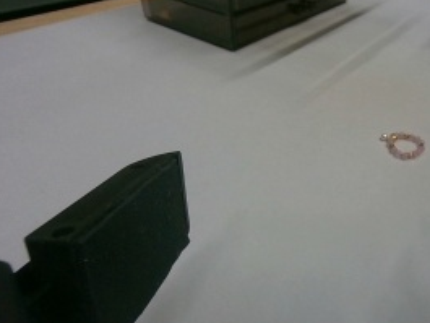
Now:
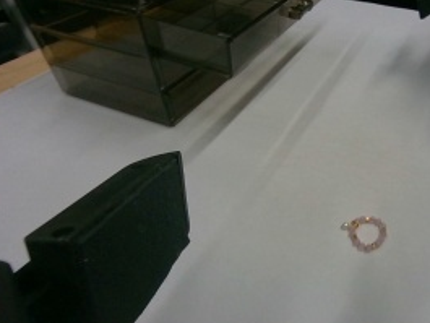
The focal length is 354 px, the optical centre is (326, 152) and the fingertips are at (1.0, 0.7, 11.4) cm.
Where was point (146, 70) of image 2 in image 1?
out of view
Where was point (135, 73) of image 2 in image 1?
out of view
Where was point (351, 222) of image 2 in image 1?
[390, 134]
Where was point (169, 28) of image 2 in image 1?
out of view
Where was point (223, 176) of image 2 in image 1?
[272, 89]
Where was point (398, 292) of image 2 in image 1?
out of view
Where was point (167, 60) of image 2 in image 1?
out of view
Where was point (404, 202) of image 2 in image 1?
out of view
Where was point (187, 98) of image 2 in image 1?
[251, 32]
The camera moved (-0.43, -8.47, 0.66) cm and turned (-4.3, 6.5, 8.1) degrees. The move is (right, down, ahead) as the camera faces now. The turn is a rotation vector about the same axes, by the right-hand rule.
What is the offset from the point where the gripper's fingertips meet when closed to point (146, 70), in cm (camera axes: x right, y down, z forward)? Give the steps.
Same point in image 1: out of view, so can't triangulate
Depth by eye ≈ 28.2 cm
Right of the camera = (x − centre x) × depth ÷ focal length = (146 − 326) × 28.2 ÷ 354 = -14.3 cm
Down from the camera = (y − centre y) × depth ÷ focal length = (70 − 152) × 28.2 ÷ 354 = -6.5 cm
Offset = (right, down, depth) − fingertips = (-14.3, -6.5, 28.2) − (1.0, 0.7, 11.4) = (-15.3, -7.2, 16.8) cm
Would the fingertips close on that exact spot? no
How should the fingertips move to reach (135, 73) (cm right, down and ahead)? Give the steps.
Same point in image 1: out of view, so can't triangulate
Depth by eye ≈ 29.0 cm
Right of the camera ≈ -15.8 cm
Down from the camera ≈ -6.5 cm
Offset = (right, down, depth) − fingertips = (-15.8, -6.5, 29.0) − (1.0, 0.7, 11.4) = (-16.8, -7.2, 17.6) cm
Would the fingertips close on that exact spot? no
